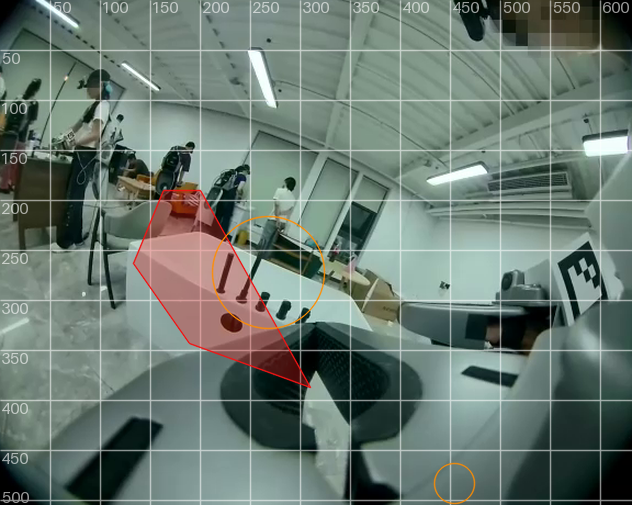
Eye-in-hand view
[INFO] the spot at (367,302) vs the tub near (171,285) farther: The spot at (367,302)
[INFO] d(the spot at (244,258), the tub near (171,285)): 0.69m
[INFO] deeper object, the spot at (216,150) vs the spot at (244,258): The spot at (216,150)
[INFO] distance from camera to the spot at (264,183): 3.44m
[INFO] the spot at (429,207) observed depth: 3.63m
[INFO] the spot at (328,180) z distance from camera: 3.55m
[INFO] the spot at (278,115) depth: 2.84m
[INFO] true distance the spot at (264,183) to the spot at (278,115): 1.52m
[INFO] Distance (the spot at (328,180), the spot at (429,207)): 2.61m
